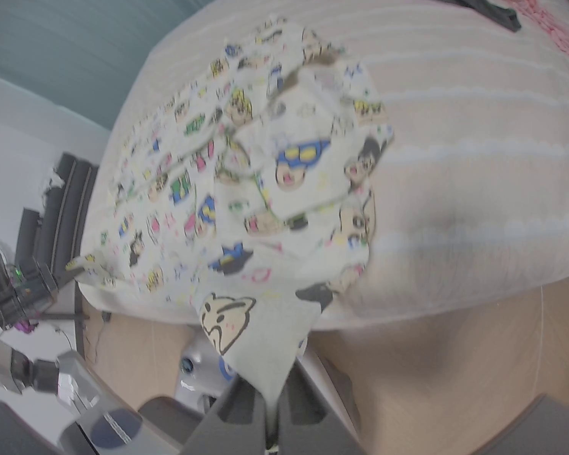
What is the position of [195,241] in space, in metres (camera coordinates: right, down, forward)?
(-0.111, 0.017, 0.231)

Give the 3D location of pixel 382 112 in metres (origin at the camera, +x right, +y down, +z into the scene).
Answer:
(0.101, -0.119, 0.180)

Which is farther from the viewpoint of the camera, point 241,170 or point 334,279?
point 241,170

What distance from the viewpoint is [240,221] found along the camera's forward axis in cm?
20.8

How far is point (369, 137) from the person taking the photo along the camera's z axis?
0.172 meters

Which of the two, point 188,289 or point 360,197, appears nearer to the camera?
point 360,197

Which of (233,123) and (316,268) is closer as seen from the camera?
(316,268)

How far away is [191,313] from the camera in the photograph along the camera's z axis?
0.228 metres

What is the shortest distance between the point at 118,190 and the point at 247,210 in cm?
39.1

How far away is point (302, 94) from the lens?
0.226m

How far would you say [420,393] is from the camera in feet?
1.276

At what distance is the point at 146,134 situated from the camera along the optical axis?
1.273 ft

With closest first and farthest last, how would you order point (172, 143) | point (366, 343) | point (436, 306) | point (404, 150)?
1. point (436, 306)
2. point (404, 150)
3. point (172, 143)
4. point (366, 343)

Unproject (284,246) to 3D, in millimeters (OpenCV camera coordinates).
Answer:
(0, 17, 178)

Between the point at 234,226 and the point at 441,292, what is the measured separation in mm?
205

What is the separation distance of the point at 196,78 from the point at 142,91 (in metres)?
0.459

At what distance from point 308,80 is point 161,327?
3.846 ft

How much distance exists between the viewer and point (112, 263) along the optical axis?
12.57 inches

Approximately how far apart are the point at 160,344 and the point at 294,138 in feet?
3.759

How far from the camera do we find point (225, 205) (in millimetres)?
213

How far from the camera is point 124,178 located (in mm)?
375

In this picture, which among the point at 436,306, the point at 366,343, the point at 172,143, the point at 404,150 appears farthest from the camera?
the point at 366,343

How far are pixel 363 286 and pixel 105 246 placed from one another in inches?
20.25
